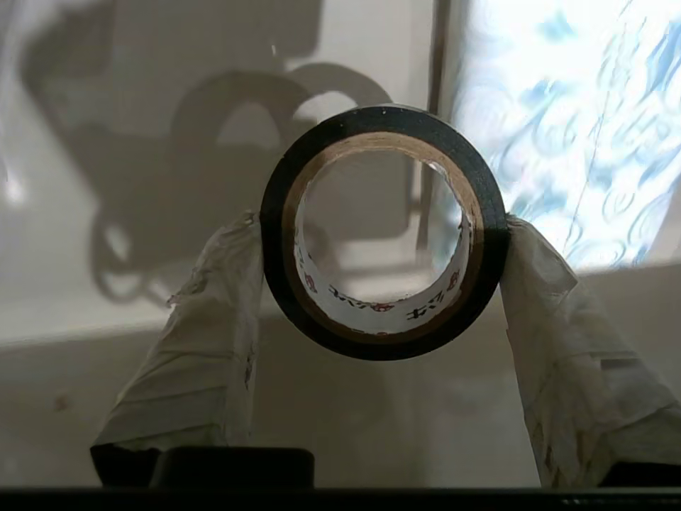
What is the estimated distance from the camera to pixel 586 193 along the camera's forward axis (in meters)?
0.169

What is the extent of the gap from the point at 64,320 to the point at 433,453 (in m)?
0.190

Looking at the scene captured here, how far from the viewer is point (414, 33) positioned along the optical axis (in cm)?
16.7

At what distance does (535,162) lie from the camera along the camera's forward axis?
0.527ft

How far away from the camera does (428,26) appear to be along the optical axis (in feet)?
0.543

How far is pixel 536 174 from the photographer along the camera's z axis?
16.3 cm

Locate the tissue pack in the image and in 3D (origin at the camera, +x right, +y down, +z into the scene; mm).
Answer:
[594, 127], at (86, -43, 154)

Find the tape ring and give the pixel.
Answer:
[385, 233]

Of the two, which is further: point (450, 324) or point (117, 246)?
point (117, 246)

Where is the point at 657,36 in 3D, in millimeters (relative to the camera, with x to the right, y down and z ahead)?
(98, -67, 139)

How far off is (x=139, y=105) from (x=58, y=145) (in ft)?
0.122

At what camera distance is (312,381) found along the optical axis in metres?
0.231

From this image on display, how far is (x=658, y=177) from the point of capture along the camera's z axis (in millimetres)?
171

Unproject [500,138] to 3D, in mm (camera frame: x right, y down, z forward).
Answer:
(55, -40, 155)

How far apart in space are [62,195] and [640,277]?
288 millimetres

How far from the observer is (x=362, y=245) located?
0.708 ft

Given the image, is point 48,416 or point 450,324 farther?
point 48,416

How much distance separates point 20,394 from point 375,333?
19.8 centimetres
